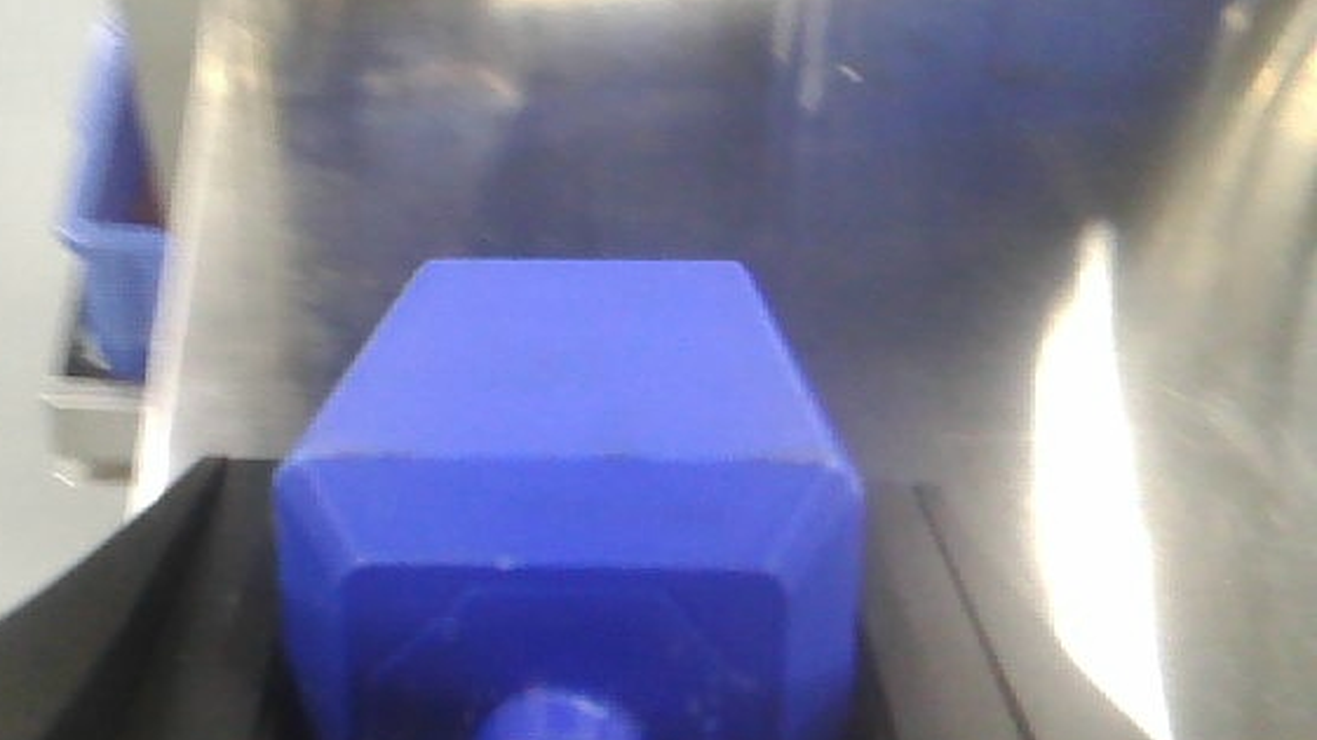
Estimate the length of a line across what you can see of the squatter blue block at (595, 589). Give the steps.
Physical size ≈ 4.1 cm
Endpoints: (282, 589), (858, 589)
Size in pixels = 858 - 282 = 576 px
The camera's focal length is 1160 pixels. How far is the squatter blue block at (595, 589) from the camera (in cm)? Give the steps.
Depth = focal length * physical size / size in pixels = 1160 * 4.1 / 576 = 8.3 cm
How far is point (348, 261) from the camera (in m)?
0.38
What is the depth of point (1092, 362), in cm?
38.5
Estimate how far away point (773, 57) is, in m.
0.49
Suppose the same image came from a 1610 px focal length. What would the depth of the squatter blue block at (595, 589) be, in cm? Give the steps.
Depth = focal length * physical size / size in pixels = 1610 * 4.1 / 576 = 11.5 cm
